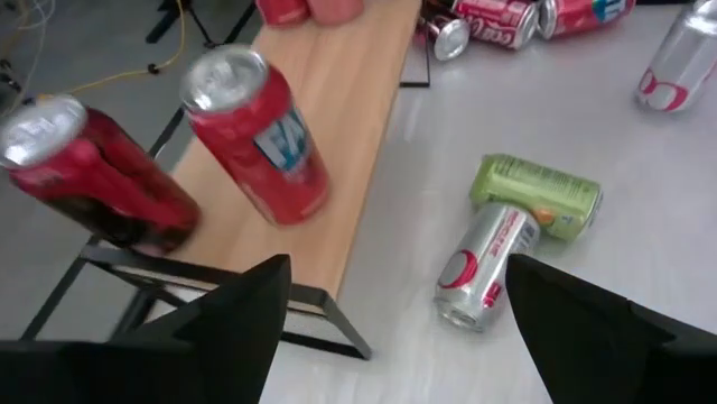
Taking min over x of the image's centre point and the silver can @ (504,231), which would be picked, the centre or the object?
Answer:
The centre.
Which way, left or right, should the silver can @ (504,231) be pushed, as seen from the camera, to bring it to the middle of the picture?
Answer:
Left.
